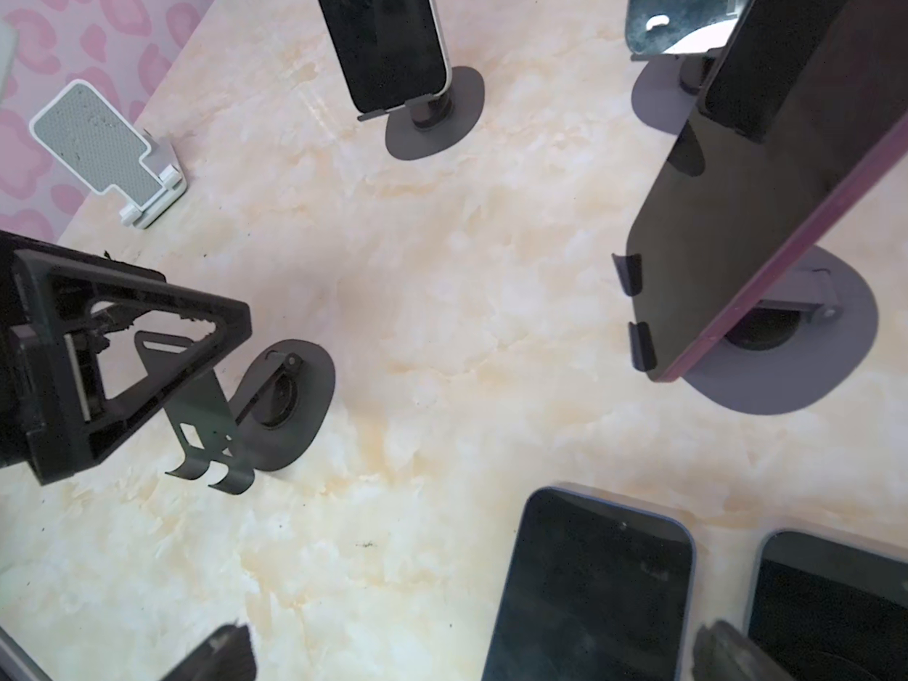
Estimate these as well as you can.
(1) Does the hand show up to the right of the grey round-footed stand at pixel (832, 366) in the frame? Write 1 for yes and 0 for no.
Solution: 0
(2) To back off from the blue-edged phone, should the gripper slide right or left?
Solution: left
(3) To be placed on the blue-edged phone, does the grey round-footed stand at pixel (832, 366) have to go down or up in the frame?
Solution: down
